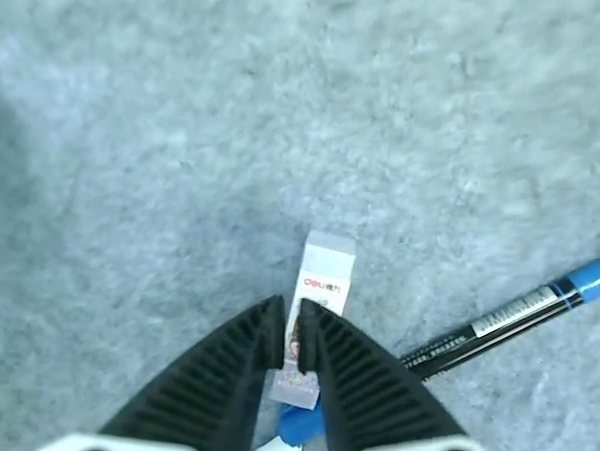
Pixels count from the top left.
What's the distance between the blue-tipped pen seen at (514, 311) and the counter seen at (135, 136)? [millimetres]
135 mm.
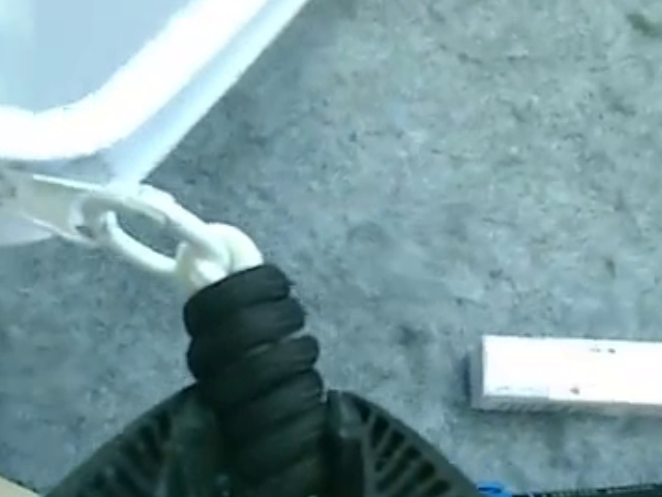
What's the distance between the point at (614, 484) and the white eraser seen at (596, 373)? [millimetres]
32 mm.
